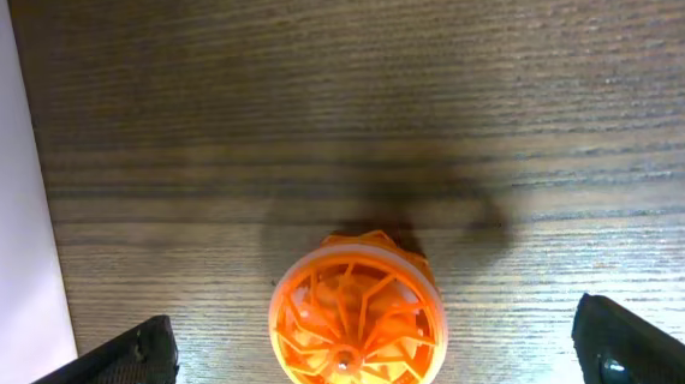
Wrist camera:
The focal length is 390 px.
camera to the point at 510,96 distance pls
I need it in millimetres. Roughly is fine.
Somewhere near 115 millimeters.
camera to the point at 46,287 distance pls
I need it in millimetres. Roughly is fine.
Somewhere near 152 millimeters.
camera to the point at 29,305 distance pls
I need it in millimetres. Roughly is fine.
Somewhere near 145 millimeters.
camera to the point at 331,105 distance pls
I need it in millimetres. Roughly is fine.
Somewhere near 126 millimeters.
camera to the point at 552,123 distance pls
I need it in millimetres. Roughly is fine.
Somewhere near 113 millimeters.
